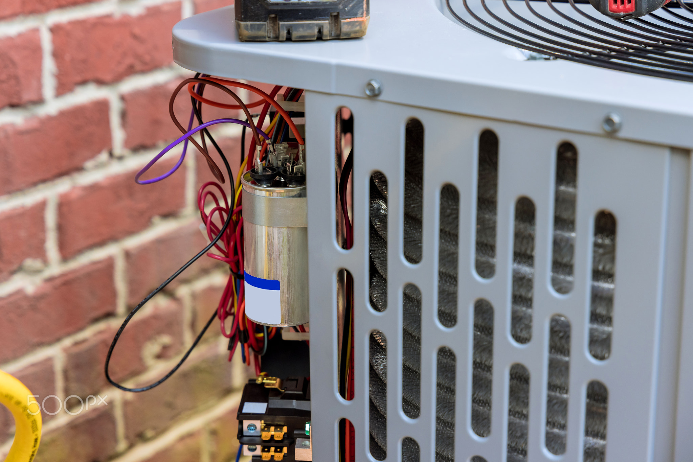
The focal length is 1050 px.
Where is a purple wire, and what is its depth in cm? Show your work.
Position in the image: (184, 148)
Edge pixels: (134, 176), (244, 120)
Span in pixels = √((244 − 134)² + (176 − 120)²) = 123 px
Physical span ≈ 8.7 cm
Distance from the camera = focal length × physical span / span in pixels = 1050 × 8.7 / 123 = 74.3 cm
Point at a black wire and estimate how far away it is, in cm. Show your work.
Position in the image: (160, 290)
Edge pixels: (131, 389), (228, 165)
Span in pixels = √((228 − 131)² + (389 − 165)²) = 244 px
Physical span ≈ 18.7 cm
Distance from the camera = focal length × physical span / span in pixels = 1050 × 18.7 / 244 = 80.5 cm
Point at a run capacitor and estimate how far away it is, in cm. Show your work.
Position in the image: (275, 252)
Edge pixels: (265, 167), (279, 325)
Span in pixels = √((279 − 265)² + (325 − 167)²) = 159 px
Physical span ≈ 10.6 cm
Distance from the camera = focal length × physical span / span in pixels = 1050 × 10.6 / 159 = 70.0 cm
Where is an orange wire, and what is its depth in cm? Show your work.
Position in the image: (254, 91)
Edge pixels: (192, 82), (304, 142)
Span in pixels = √((304 − 192)² + (142 − 82)²) = 127 px
Physical span ≈ 8.5 cm
Distance from the camera = focal length × physical span / span in pixels = 1050 × 8.5 / 127 = 70.3 cm
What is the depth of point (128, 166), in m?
0.94
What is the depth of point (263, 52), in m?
0.66
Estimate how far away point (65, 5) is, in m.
0.85
